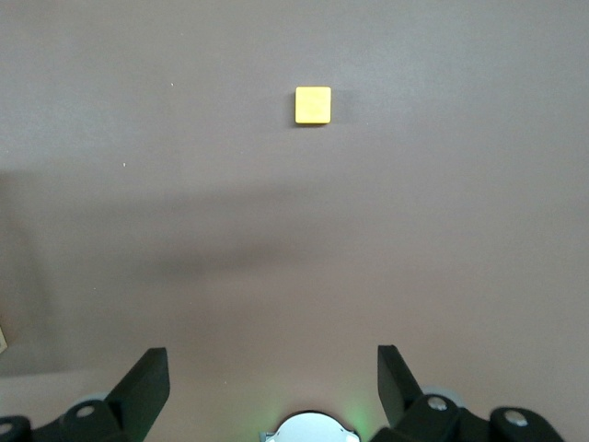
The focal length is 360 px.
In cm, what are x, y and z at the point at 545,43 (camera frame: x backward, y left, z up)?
(-52.0, -36.6, 26.3)

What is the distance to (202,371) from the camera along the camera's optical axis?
68.5 centimetres

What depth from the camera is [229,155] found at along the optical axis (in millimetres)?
579

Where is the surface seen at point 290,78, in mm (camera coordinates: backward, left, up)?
(-546, 10, 221)

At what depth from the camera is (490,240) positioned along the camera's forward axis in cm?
59.7

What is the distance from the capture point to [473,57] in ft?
1.733

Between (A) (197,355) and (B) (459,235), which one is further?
(A) (197,355)

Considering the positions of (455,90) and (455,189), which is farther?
(455,189)

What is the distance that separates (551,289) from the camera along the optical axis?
0.615 meters

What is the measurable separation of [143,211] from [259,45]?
332 mm

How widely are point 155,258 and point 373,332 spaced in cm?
41.3

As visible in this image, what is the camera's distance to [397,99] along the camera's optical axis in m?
0.547

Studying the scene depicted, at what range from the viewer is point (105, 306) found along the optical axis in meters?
0.657

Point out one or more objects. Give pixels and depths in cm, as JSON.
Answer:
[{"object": "block", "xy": [314, 105], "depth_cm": 51.1}, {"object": "table", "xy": [461, 230], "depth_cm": 59.5}]

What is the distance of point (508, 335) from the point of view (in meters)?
0.640

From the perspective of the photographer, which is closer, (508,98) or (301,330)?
(508,98)

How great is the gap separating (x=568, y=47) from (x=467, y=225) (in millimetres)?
295

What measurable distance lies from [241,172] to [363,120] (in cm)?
21.3
